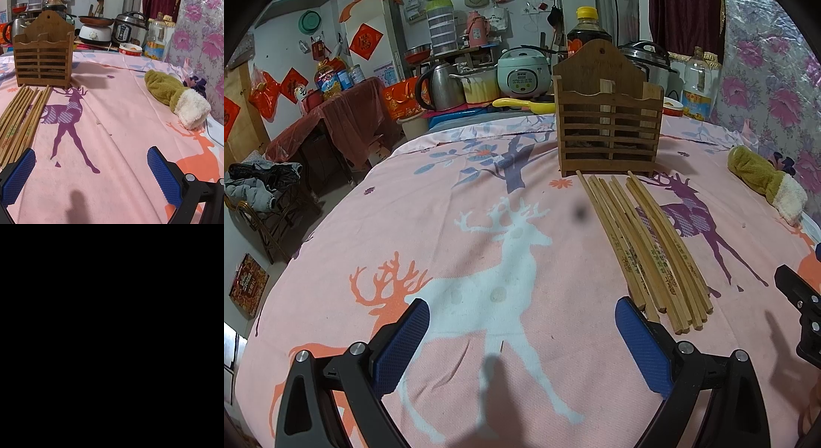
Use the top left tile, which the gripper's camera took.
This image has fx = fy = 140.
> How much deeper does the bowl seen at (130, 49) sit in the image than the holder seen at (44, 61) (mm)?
337
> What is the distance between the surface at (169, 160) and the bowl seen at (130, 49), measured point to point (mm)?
562
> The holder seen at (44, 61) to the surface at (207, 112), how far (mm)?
393
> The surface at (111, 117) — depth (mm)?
253
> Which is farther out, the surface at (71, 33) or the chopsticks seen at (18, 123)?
surface at (71, 33)
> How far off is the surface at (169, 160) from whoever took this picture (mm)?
192
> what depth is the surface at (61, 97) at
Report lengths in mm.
282
